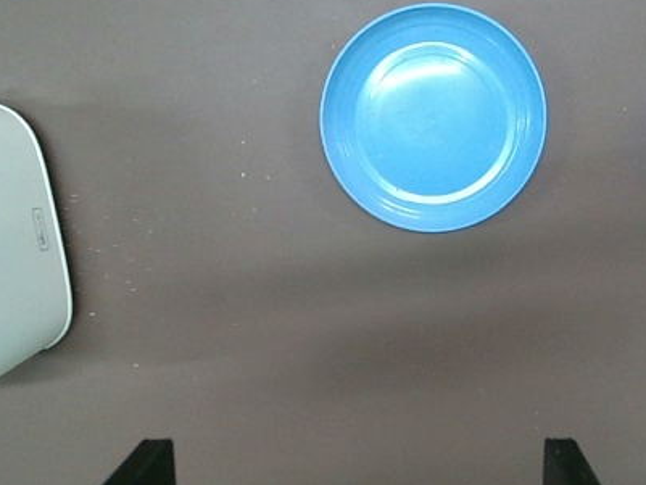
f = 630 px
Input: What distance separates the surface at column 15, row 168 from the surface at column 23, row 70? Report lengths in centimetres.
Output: 10.5 centimeters
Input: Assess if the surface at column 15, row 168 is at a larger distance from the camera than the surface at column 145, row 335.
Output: no
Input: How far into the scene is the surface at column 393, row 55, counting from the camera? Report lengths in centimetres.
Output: 54.2 centimeters
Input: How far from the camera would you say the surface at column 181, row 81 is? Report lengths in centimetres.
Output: 57.5 centimeters
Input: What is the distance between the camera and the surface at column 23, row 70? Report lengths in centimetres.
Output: 58.8 centimeters
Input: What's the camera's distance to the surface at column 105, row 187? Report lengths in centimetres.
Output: 60.2 centimeters
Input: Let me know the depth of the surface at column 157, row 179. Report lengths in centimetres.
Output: 59.5 centimeters
